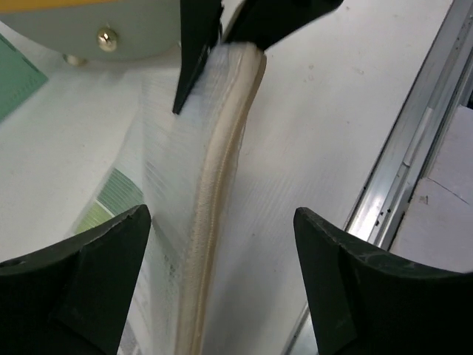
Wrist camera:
Width of the metal ball knob please. -> Roughly 2.0 cm.
distance from camera to the metal ball knob? -> Roughly 30.4 cm.
